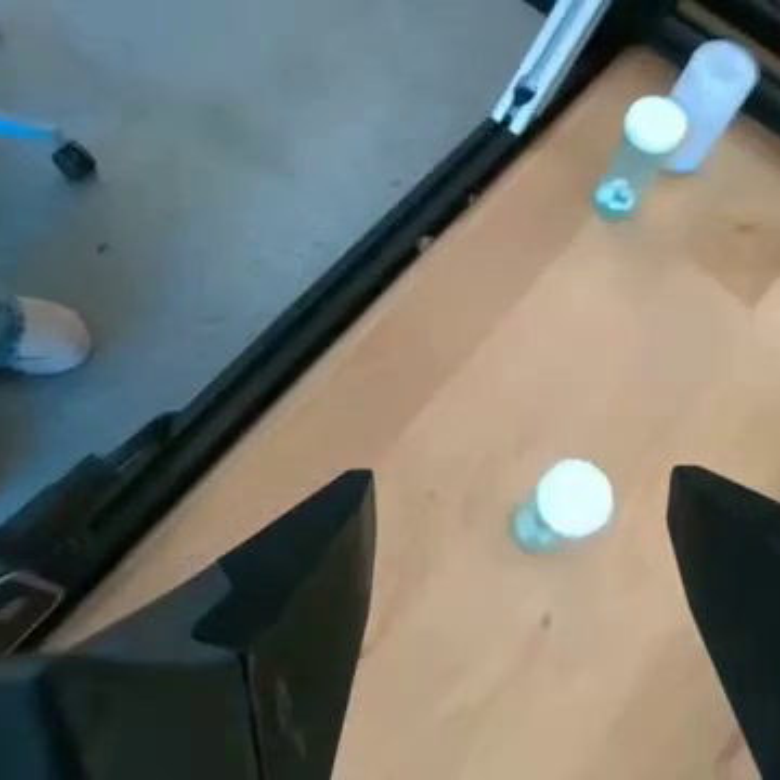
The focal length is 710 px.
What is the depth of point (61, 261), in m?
1.176
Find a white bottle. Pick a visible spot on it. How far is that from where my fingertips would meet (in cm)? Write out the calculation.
Where the fingertips would meet: pixel (534, 508), depth: about 10.9 cm
White bottle: pixel (716, 83), depth: about 33.3 cm
Ahead = object depth - fingertip depth = 33.3 - 10.9 = 22.4 cm
Right of the fingertips: about 10.8 cm
Down from the fingertips: about -16.4 cm
Distance = sqrt(ahead^2 + right^2 + down^2) = sqrt(22.4^2 + 10.8^2 + (-16.4)^2) = 29.8 cm
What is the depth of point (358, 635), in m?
0.093
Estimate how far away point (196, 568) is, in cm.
27.9
